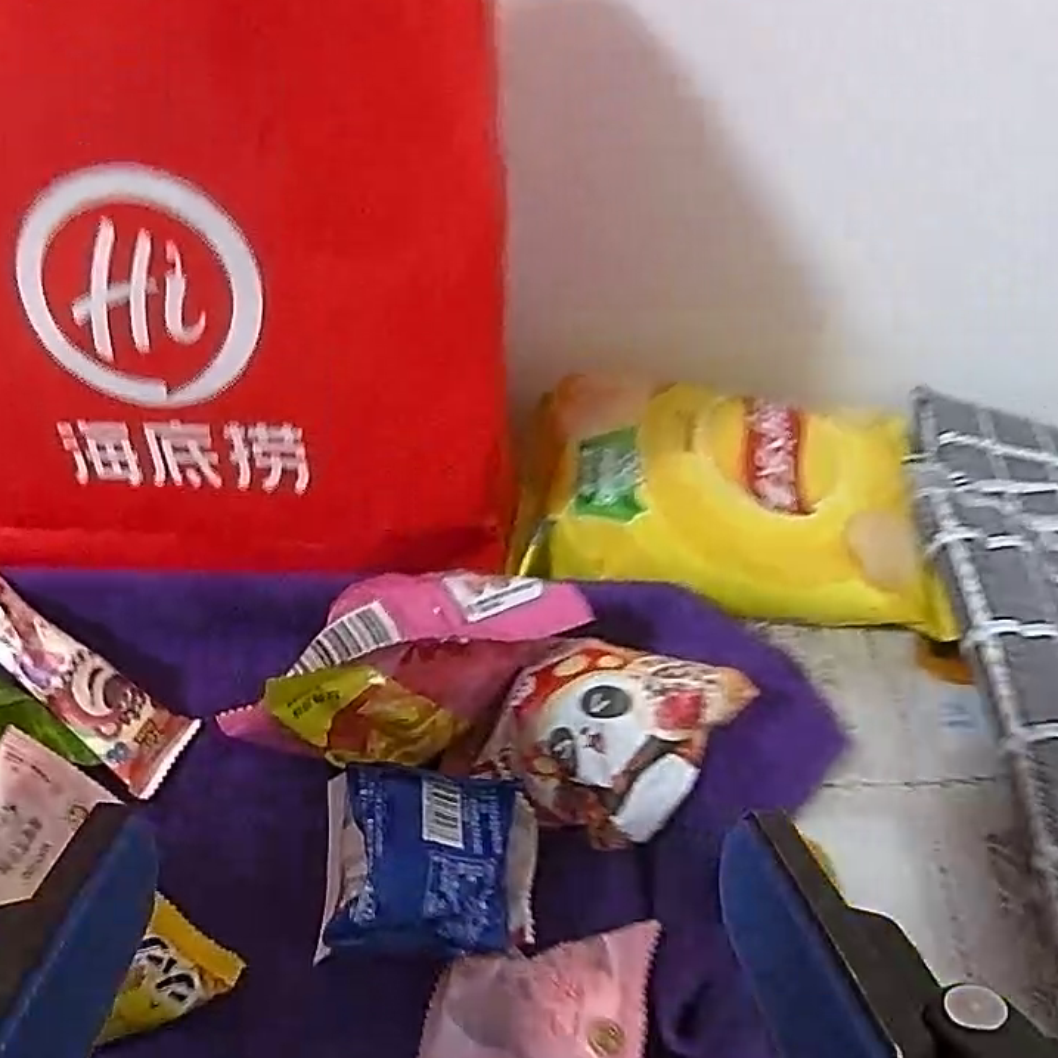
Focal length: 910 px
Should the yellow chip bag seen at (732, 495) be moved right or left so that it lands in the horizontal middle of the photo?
left
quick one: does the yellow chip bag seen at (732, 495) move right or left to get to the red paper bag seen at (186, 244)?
left
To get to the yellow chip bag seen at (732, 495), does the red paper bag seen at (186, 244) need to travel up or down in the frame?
down
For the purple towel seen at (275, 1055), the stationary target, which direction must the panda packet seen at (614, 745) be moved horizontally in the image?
left
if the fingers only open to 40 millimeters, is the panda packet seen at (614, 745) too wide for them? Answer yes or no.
yes
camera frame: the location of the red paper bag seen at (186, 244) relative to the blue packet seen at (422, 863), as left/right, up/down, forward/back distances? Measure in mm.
left: 69 millimeters, up: 177 millimeters, forward: 1 millimeter
